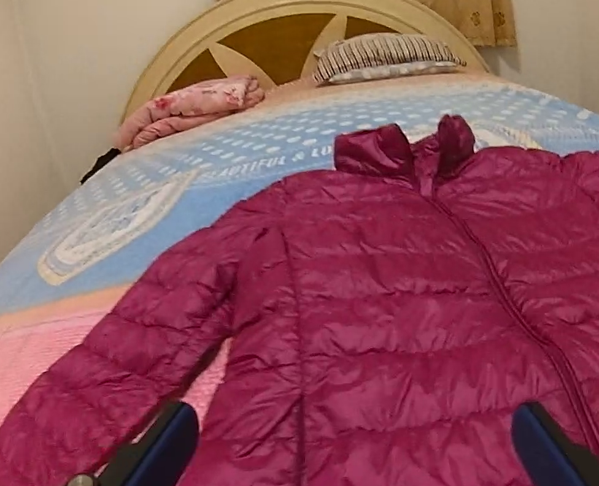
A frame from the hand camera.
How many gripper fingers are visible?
There are two gripper fingers visible.
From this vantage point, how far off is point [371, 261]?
Approximately 28.3 centimetres
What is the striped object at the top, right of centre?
A pillow
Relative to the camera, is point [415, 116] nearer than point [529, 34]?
Yes
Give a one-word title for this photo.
Bedroom
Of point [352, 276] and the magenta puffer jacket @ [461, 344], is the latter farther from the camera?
No
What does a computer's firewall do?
It filters network traffic to block unwanted connections.
